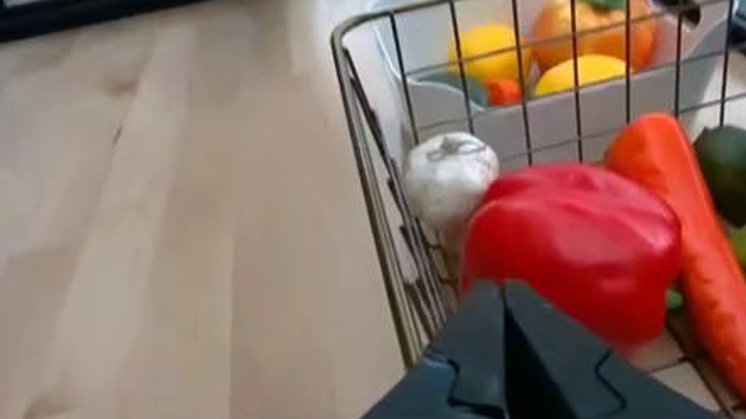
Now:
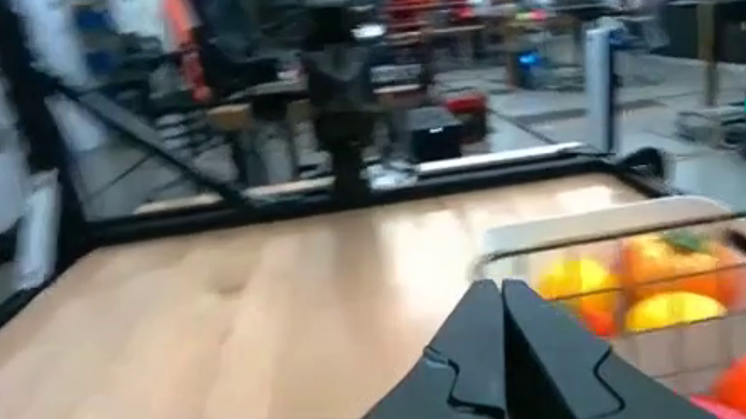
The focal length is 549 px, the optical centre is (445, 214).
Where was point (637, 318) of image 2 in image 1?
[542, 85]
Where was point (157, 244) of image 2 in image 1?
[36, 43]
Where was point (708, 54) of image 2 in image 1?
out of view
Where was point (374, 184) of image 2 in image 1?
out of view
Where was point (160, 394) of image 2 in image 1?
[49, 201]
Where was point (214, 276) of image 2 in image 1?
[102, 74]
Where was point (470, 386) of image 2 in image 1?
on the gripper
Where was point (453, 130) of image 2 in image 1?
out of view
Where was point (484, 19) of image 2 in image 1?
out of view
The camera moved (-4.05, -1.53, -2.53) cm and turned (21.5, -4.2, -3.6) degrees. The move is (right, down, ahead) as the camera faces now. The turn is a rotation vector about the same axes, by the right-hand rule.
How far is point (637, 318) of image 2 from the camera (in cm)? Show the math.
In image 1: (542, 85)
Lens distortion: small
Corrected for the turn = (542, 85) rotated by (-21.5, 4.2, 3.6) degrees = (584, 301)
Shift in x = 584 - 637 = -53 px
Pixels from centre = 584 - 445 = 139 px
Depth = (focal length · move right - pixels from centre · move ahead) / shift = (549 · (-4.05) - 139 · (-2.53)) / (-53) = (-2223.45 - (-351.67)) / (-53) = -1871.78 / (-53) = 35.3 cm
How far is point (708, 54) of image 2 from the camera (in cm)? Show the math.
In image 1: out of view, so can't triangulate
Depth by eye ≈ 386.6 cm
